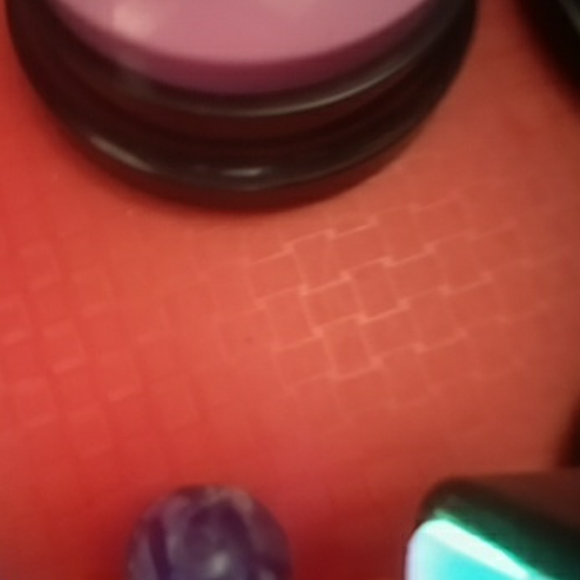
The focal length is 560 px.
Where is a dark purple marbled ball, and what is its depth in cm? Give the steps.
Pixel: (207, 570)
Opposite edges: (125, 574), (291, 574)
Apparent span = 291 - 125 = 166 px
True span ≈ 2.4 cm
Depth = focal length * true span / apparent span = 560 * 2.4 / 166 = 8.1 cm
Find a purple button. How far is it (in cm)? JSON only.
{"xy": [242, 56], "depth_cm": 7.3}
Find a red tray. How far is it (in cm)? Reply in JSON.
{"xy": [39, 342], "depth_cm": 10.1}
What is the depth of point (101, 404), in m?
0.10
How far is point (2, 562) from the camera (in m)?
0.10
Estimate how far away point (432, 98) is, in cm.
9.3
